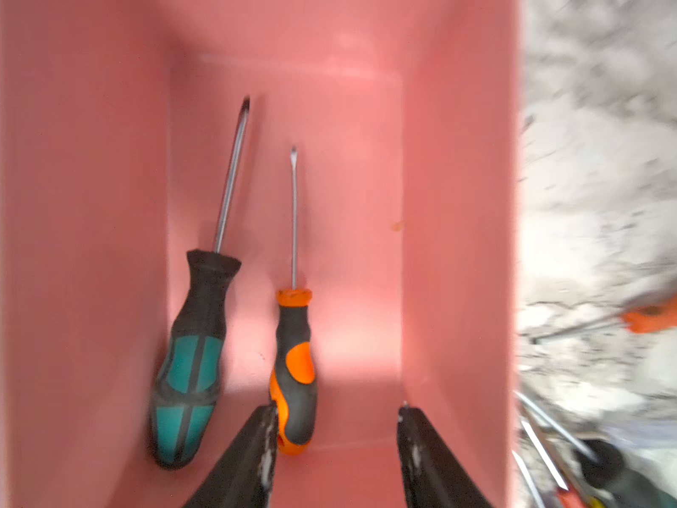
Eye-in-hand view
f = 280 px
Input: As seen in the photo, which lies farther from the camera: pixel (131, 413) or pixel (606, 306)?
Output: Pixel (606, 306)
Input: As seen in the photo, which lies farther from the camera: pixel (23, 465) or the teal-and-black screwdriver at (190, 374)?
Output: The teal-and-black screwdriver at (190, 374)
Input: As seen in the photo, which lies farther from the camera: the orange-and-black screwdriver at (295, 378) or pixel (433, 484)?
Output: The orange-and-black screwdriver at (295, 378)
